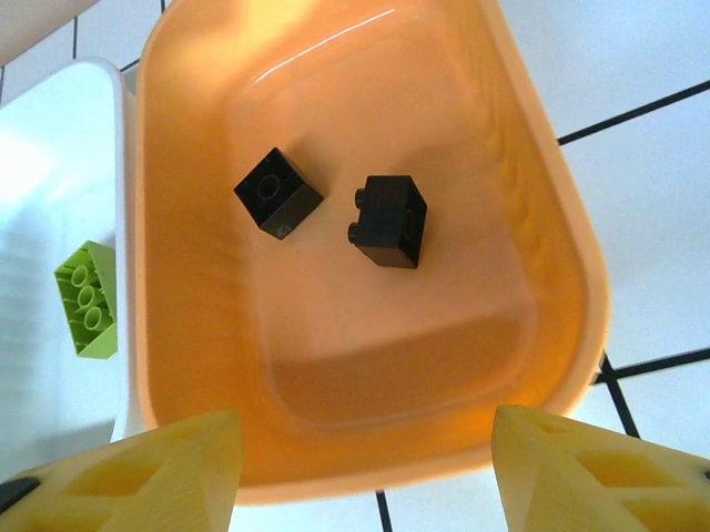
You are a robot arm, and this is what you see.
**Question:** If you measured from the camera, would the spot at pixel (578, 100) or the spot at pixel (495, 489) be closer?
**Answer:** the spot at pixel (495, 489)

**Question:** please estimate depth for the orange tray at (555, 255)
**Answer:** ~14.6 centimetres

**Question:** Could you estimate how much farther the spot at pixel (27, 355) is from the camera than the spot at pixel (173, 511)?
**Answer:** ~22.0 centimetres

